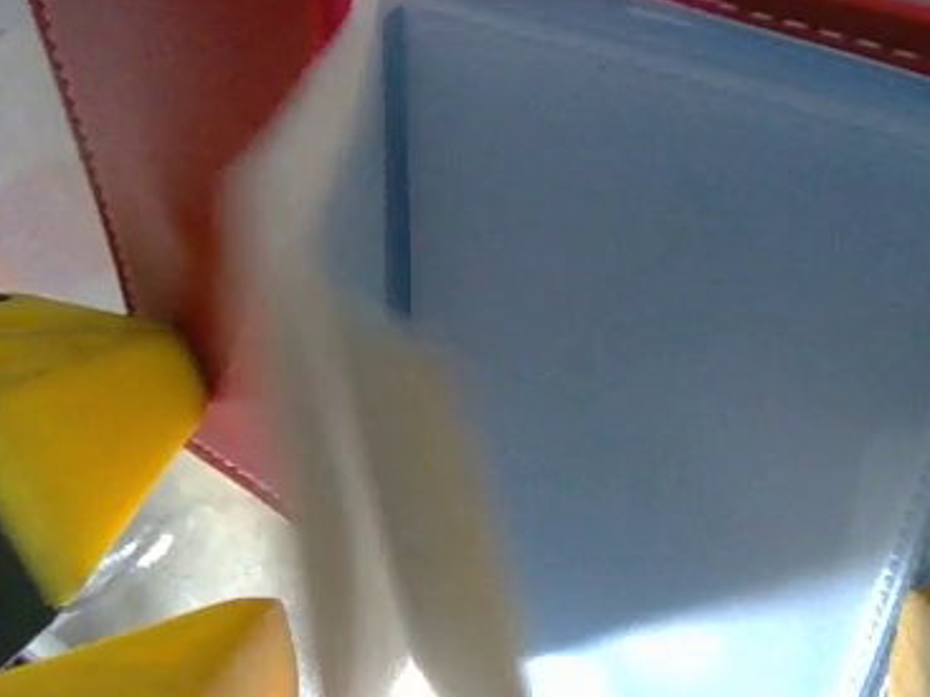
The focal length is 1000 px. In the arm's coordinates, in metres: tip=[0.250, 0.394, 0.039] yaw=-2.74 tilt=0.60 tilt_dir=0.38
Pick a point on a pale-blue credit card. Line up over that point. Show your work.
Pale-blue credit card: pixel (713, 424)
Where the gripper would land: (688, 537)
Error right in the image ~ 0.002 m
Error up in the image ~ 0.015 m
Image right, in the arm's axes = (cos(yaw), sin(yaw)) = (cos(-2.74), sin(-2.74)) = (-0.920, -0.391)
Image up, in the arm's axes = (-sin(yaw), cos(yaw)) = (0.391, -0.920)
Move = error right * image right + error up * image up = 0.002 * (-0.920, -0.391) + 0.015 * (0.391, -0.920) = (0.004, -0.015) m
Goal = tip + move = (0.250, 0.394) + (0.004, -0.015) = (0.254, 0.379) m
Distance to move = sqrt(0.004**2 + (-0.015)**2) = 0.016 m
Lined up before the move (within 0.02 m)? 0.016 < 0.02, so yes
